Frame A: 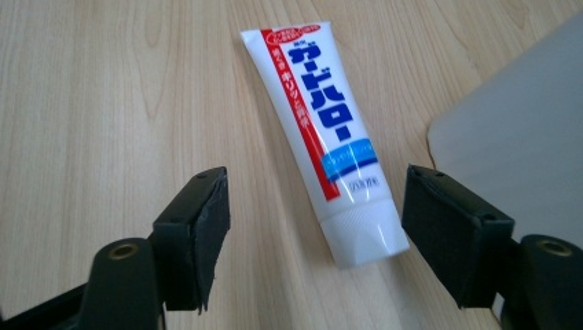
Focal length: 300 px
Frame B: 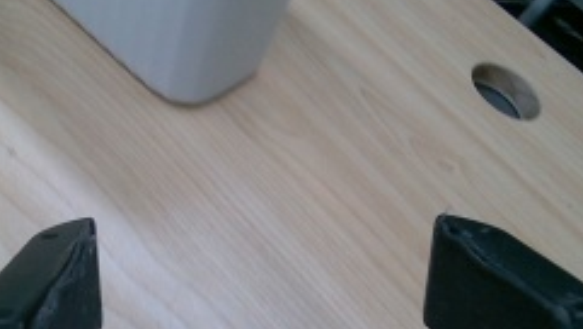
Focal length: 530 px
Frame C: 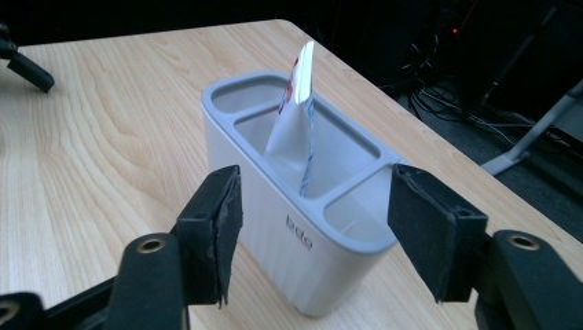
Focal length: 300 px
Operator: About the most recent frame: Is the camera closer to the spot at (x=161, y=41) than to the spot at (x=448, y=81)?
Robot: Yep.
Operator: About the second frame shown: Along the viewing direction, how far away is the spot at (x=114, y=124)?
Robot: About 229 mm.
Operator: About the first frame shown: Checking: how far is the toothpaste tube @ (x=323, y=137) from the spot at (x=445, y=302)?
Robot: About 121 mm.
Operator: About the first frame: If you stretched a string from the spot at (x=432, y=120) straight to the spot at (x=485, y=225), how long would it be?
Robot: About 156 mm.
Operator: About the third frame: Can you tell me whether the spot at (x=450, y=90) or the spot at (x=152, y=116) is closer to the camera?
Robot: The spot at (x=152, y=116).
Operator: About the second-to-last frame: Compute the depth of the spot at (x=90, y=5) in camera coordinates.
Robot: About 238 mm.
